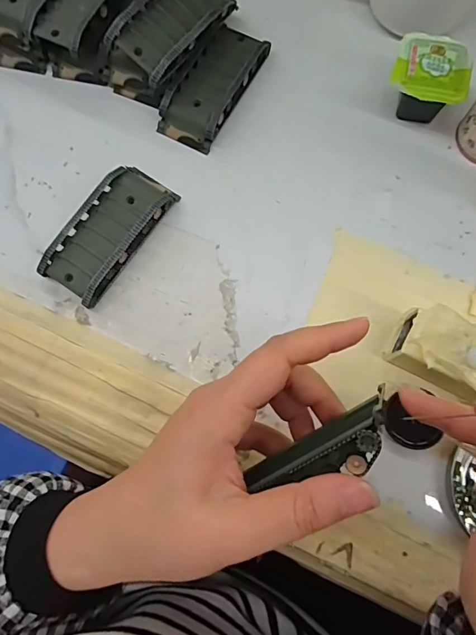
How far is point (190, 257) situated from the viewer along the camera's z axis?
0.995ft

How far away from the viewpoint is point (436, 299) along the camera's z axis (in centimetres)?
29.2

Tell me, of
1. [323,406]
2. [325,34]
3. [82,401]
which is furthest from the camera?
[325,34]

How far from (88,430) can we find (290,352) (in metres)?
0.145

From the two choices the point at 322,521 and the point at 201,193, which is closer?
the point at 322,521

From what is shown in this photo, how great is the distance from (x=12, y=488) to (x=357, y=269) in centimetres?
24.4

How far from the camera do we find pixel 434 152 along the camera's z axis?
1.044 ft

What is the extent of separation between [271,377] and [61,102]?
0.910 ft

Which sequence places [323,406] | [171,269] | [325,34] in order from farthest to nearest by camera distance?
[325,34], [171,269], [323,406]

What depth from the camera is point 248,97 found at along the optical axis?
332mm

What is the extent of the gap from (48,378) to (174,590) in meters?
0.157

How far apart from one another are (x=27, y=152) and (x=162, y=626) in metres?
0.315

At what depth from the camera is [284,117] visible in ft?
1.087

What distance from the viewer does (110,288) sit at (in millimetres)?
299

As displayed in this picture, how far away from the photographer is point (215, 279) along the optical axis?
0.299m

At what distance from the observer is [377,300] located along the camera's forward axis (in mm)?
293

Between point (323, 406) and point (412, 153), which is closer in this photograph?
point (323, 406)

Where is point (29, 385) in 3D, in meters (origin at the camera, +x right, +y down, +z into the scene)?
(-0.131, 0.042, 0.279)

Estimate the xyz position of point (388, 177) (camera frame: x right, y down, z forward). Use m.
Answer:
(0.106, -0.099, 0.315)

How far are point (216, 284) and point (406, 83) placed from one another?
0.179m

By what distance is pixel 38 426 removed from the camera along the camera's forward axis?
277 millimetres

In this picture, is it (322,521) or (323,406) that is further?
(323,406)

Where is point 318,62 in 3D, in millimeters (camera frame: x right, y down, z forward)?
(62, -196, 343)
